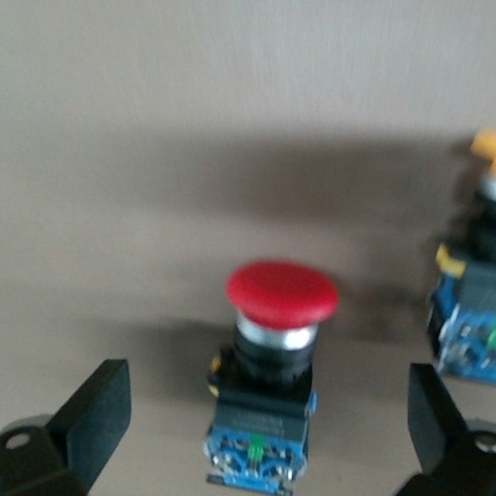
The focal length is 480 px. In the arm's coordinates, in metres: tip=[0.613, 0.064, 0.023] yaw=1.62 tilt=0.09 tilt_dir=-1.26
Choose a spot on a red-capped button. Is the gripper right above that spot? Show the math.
Red-capped button: at (281, 295)
Spot straight below the gripper: (273, 375)
Error right in the image ~ 0.003 m
Error up in the image ~ 0.029 m
Image right, in the arm's axes = (cos(yaw), sin(yaw)) = (cos(1.62), sin(1.62)) = (-0.049, 0.999)
Image up, in the arm's axes = (-sin(yaw), cos(yaw)) = (-0.999, -0.049)
Move = error right * image right + error up * image up = 0.003 * (-0.049, 0.999) + 0.029 * (-0.999, -0.049) = (-0.029, 0.002) m
Goal = tip + move = (0.613, 0.064) + (-0.029, 0.002) = (0.584, 0.066) m
Distance to move = sqrt((-0.029)**2 + 0.002**2) = 0.029 m
Lined up (within 0.02 m)? 0.029 >= 0.02, so no
